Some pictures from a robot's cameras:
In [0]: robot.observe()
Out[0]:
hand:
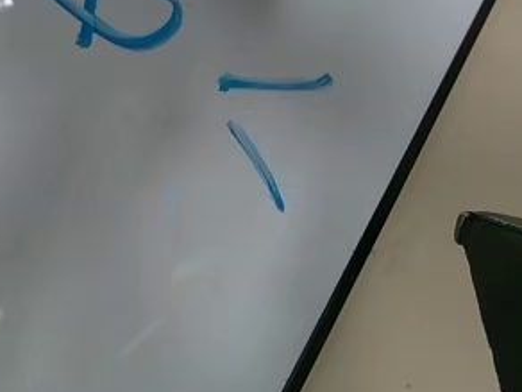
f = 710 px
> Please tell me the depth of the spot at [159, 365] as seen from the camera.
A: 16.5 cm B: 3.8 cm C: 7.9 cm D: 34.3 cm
A
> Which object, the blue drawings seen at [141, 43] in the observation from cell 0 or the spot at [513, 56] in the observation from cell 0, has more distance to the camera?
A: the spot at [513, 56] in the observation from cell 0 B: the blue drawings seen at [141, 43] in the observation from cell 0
A
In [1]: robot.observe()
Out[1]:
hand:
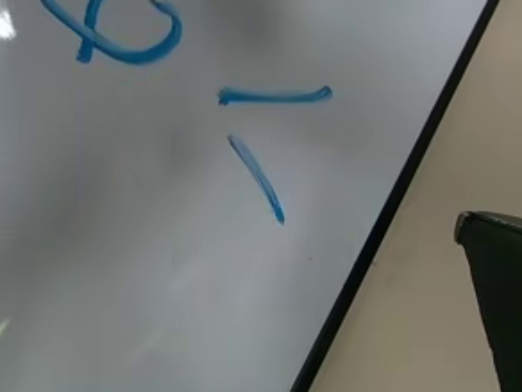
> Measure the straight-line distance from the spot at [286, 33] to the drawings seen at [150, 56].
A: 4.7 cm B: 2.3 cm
A
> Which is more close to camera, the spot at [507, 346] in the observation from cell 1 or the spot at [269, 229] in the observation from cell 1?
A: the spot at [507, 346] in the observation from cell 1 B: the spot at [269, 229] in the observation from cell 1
A
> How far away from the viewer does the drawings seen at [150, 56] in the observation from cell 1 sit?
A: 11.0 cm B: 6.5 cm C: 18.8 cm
C
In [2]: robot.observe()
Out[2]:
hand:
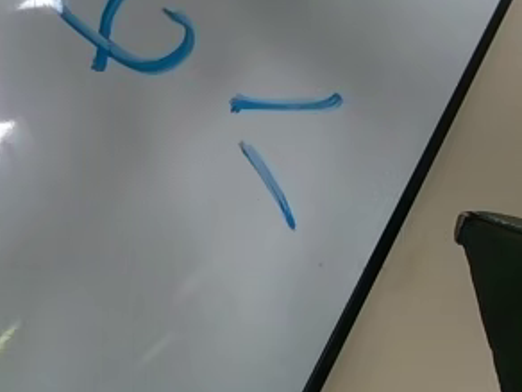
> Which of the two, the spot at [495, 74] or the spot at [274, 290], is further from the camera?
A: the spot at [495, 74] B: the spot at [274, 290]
A
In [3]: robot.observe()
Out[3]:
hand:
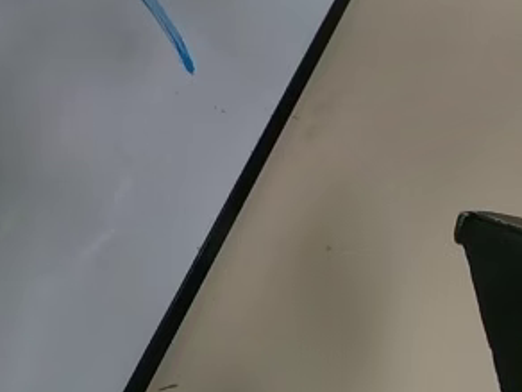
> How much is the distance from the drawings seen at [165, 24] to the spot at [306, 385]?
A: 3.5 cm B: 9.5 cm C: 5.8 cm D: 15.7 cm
B
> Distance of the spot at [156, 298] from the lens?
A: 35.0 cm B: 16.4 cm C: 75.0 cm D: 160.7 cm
B
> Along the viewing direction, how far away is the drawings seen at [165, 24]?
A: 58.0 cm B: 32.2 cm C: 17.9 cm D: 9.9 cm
C
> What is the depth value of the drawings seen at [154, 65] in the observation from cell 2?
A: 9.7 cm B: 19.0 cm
B
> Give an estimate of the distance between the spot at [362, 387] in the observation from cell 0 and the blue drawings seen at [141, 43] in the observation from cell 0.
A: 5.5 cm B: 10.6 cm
B
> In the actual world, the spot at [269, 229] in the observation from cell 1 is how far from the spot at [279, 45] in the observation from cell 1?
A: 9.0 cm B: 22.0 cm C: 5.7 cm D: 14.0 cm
C
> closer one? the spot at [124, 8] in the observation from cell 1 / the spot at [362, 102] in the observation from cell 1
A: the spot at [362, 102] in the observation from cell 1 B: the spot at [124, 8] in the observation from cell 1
B
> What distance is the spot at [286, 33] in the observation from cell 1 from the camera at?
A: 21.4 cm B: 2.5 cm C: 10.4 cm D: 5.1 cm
A
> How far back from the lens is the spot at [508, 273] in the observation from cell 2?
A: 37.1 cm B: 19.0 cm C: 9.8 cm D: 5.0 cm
C
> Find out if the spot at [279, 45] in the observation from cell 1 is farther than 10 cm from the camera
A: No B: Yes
B
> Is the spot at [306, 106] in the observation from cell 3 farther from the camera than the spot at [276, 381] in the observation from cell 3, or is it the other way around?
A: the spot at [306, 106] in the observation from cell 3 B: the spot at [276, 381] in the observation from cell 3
A
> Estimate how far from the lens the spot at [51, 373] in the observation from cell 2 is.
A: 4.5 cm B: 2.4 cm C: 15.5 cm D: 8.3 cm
C
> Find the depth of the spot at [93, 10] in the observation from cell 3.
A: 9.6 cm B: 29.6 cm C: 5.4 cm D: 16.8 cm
D
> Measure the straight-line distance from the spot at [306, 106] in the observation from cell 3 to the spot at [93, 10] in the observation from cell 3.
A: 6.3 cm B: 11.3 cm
A
